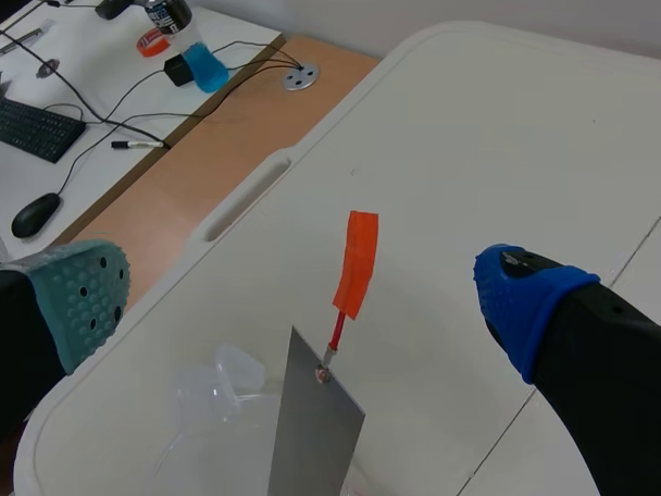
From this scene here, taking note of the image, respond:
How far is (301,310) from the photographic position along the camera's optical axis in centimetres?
30.7

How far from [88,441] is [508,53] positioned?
18.03 inches

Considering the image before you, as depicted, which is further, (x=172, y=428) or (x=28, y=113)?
(x=28, y=113)

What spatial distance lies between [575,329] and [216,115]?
0.859 metres

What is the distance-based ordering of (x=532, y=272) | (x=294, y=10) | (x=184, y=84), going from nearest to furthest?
(x=532, y=272) < (x=294, y=10) < (x=184, y=84)

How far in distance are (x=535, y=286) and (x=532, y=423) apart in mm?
173

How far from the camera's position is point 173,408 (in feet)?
0.983

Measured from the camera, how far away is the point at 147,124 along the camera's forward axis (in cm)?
89.3

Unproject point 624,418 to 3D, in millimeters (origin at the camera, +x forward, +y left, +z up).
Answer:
(68, -48, -28)

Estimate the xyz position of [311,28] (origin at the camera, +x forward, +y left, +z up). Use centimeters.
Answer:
(85.8, 3.8, 44.4)

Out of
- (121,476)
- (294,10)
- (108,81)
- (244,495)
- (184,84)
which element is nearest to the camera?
(244,495)

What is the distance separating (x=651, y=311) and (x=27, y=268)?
28.4 centimetres

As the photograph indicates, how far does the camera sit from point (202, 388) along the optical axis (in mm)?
300

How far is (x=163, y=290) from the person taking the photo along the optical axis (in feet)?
1.162

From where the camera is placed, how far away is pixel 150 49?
41.41 inches

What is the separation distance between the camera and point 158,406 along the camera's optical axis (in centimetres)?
30.4

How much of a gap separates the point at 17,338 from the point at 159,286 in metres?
0.290

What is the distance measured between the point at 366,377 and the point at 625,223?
190mm

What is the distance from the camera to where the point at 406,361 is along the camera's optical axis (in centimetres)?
26.5

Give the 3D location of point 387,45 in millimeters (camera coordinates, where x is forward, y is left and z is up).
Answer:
(738, -100, 355)

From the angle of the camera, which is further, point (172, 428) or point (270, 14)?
point (270, 14)

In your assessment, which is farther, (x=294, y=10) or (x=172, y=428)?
(x=294, y=10)

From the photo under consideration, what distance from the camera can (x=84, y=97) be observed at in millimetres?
1053
